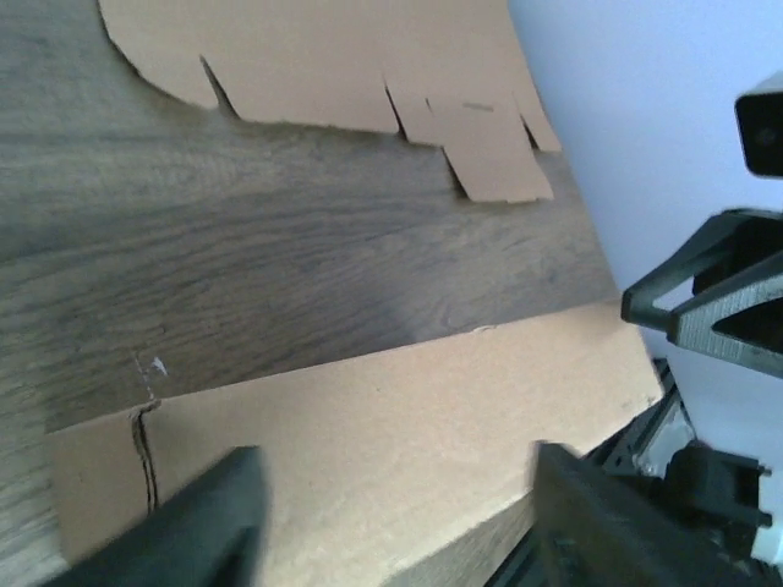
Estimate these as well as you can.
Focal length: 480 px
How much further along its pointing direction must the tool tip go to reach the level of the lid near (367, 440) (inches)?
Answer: 1.3 in.
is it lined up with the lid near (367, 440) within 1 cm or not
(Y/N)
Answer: N.
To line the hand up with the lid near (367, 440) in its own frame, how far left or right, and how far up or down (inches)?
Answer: 0.3 in left; 0.9 in down.
